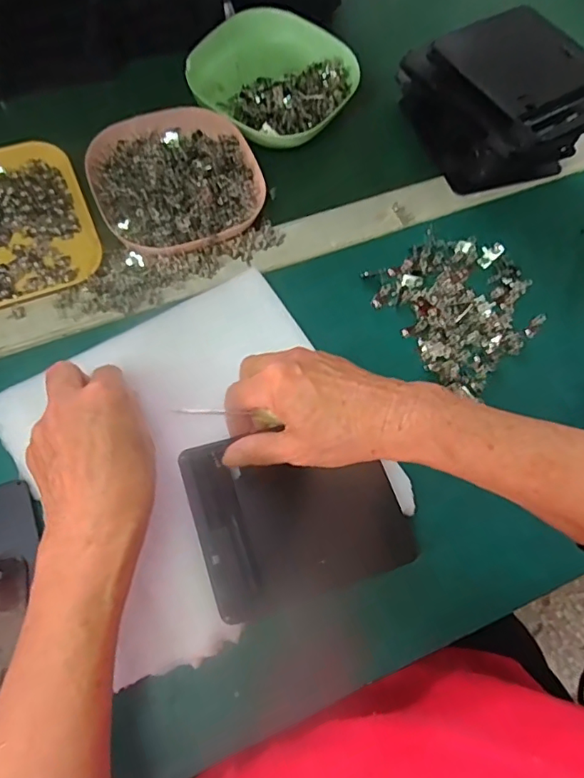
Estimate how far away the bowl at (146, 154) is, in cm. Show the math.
Edges: (86, 180), (265, 180)
Real span ≈ 15.3 cm
Span in the image = 265 - 86 = 179 px
Focal length ≈ 530 px
Distance = focal length * real span / span in the image = 530 * 15.3 / 179 = 45.3 cm
